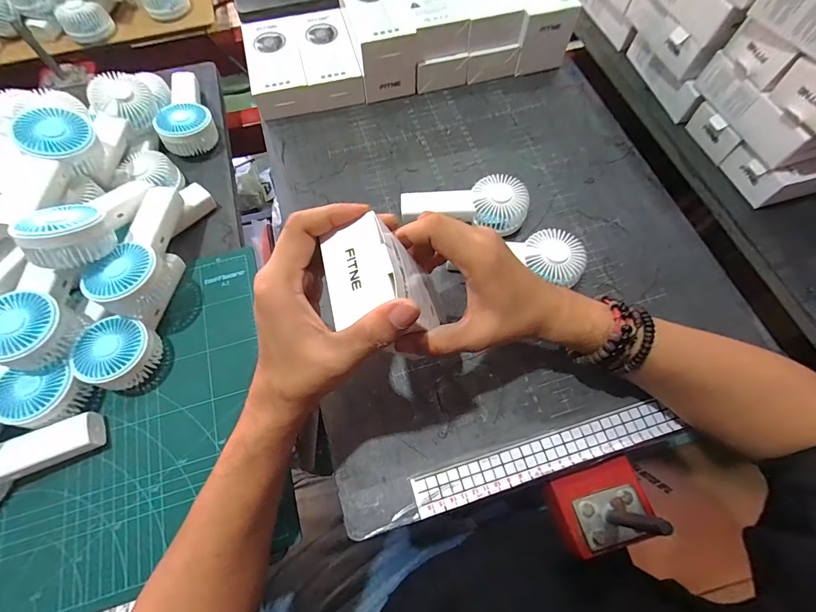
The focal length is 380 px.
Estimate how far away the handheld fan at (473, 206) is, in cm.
42.2
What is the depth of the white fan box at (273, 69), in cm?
51.1
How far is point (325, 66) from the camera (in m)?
0.490
